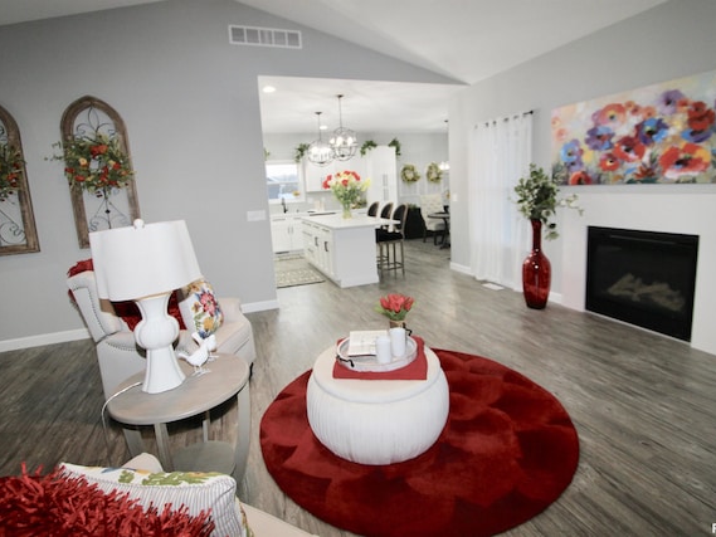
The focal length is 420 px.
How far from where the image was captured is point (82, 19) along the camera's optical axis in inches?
162

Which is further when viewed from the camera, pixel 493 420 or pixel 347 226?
pixel 347 226

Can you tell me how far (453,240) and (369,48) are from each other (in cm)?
312

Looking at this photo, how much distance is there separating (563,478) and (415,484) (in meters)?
0.70

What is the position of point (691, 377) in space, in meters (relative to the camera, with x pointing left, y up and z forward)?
(-2.32, -0.76, 2.95)

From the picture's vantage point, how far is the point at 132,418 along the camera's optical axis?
65.2 inches

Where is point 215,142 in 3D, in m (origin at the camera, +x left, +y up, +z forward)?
(1.62, 1.43, 4.71)

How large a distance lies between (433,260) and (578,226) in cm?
347

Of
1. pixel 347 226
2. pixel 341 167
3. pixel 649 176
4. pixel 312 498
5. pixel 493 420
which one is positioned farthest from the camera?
pixel 341 167

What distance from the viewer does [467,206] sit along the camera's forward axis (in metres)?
6.27

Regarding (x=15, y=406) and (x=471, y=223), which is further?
(x=471, y=223)

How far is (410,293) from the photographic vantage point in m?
5.53

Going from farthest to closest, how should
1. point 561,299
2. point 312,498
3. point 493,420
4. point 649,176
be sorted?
point 561,299
point 649,176
point 493,420
point 312,498

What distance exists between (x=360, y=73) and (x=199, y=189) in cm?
243

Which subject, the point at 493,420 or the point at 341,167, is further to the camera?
the point at 341,167

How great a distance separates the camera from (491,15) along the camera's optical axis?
396 cm

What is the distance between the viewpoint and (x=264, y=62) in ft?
15.6

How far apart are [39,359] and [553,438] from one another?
4.49m

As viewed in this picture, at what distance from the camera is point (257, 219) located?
16.4ft

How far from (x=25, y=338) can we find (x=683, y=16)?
21.9 ft

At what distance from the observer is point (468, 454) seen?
2198 mm

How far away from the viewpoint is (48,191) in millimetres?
4230

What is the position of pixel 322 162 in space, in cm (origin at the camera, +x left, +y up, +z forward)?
(62, 186, 734)
